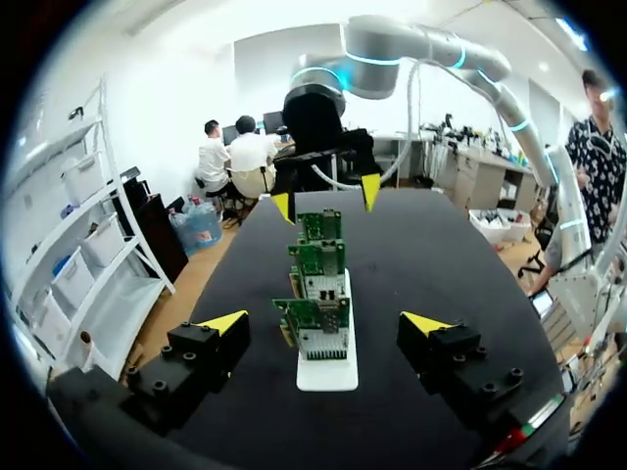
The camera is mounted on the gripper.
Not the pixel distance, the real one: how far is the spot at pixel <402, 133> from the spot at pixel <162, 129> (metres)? 2.96 m
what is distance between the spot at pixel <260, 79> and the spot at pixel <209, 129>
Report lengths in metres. 1.24 m
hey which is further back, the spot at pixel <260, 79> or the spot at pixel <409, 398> the spot at pixel <260, 79>
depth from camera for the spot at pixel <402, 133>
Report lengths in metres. 2.32 m
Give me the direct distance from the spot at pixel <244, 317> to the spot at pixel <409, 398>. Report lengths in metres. 0.24 m
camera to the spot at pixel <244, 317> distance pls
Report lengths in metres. 0.10 m
